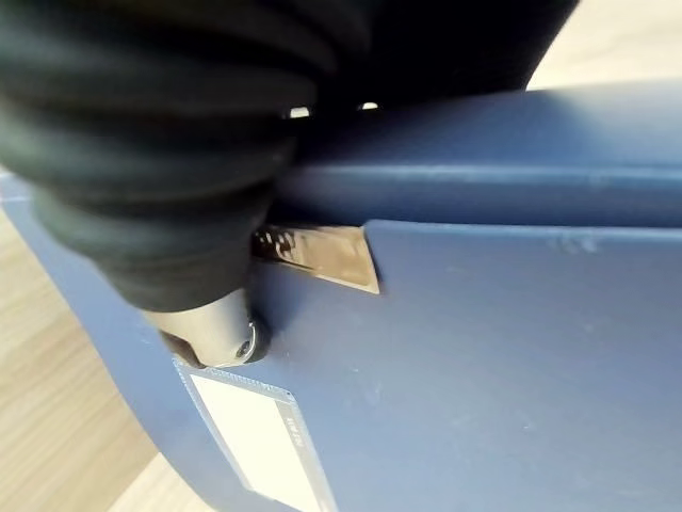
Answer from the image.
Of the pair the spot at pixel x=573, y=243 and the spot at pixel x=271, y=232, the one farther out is the spot at pixel x=271, y=232.
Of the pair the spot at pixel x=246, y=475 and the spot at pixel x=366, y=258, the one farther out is the spot at pixel x=246, y=475.
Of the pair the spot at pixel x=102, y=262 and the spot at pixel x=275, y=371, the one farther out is the spot at pixel x=275, y=371.
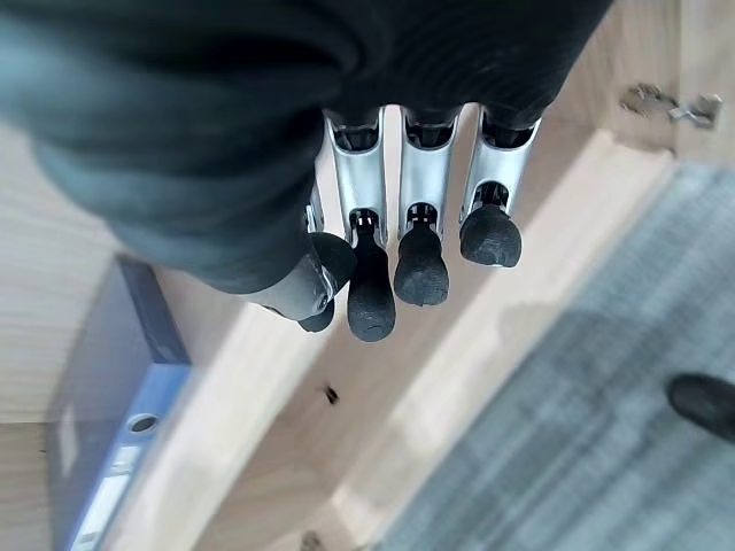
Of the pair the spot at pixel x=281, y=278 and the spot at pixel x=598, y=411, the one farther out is the spot at pixel x=598, y=411.
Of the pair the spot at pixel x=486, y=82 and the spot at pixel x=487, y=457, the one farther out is the spot at pixel x=487, y=457.
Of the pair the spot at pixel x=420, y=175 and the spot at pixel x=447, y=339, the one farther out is the spot at pixel x=447, y=339.
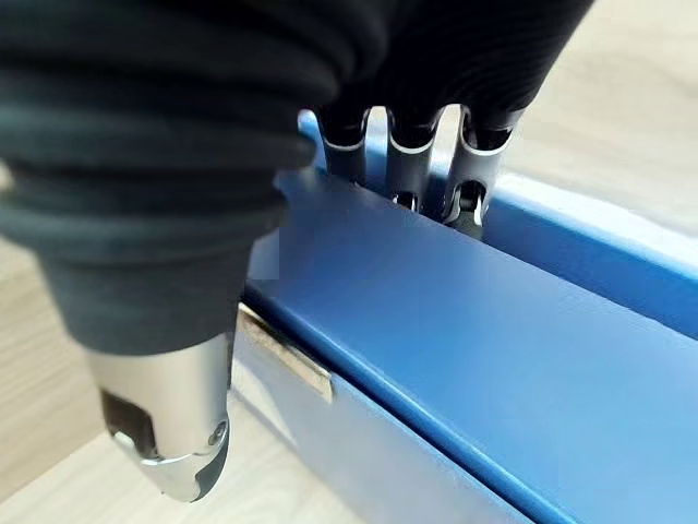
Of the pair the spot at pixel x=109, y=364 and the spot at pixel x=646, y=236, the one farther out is the spot at pixel x=646, y=236.
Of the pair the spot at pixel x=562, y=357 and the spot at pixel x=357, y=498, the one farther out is the spot at pixel x=357, y=498.
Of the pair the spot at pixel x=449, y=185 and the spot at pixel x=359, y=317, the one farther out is the spot at pixel x=449, y=185.
